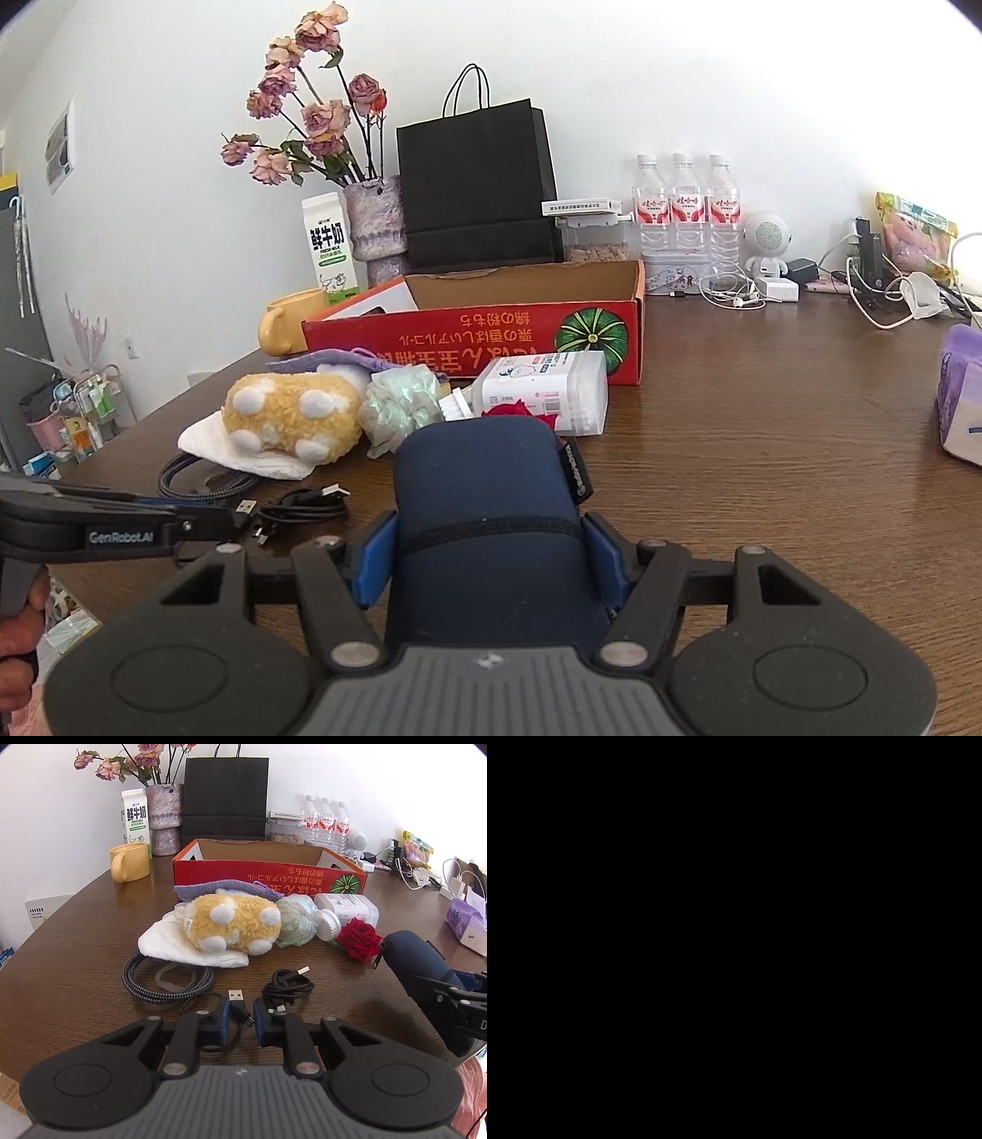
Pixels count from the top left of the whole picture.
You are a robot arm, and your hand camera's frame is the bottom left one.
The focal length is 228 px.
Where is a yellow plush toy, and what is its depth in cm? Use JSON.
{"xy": [235, 925], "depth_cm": 21.0}
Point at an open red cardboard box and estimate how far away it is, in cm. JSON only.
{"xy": [269, 876], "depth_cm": 33.6}
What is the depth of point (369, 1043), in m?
0.072
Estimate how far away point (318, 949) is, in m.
0.268
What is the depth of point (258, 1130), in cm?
3.7
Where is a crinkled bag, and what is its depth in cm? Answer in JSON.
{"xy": [297, 923], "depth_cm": 24.6}
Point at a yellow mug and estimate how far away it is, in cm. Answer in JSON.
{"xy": [129, 861], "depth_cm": 42.7}
